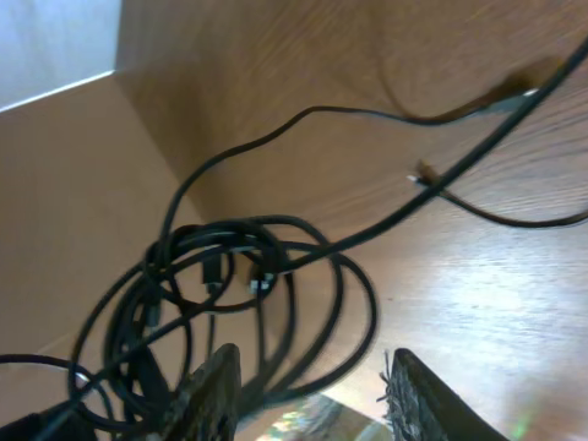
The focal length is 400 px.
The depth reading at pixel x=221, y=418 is 0.08 meters.
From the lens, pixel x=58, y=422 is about 0.21 meters away.
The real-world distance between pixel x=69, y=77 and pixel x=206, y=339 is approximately 0.56 meters.
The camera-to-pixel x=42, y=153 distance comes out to 0.75 meters.
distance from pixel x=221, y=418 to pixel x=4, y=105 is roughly 0.84 meters
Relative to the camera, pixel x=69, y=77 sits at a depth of 0.75 meters.
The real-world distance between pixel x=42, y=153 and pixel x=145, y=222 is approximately 0.22 meters.
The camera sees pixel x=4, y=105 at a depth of 0.72 meters.
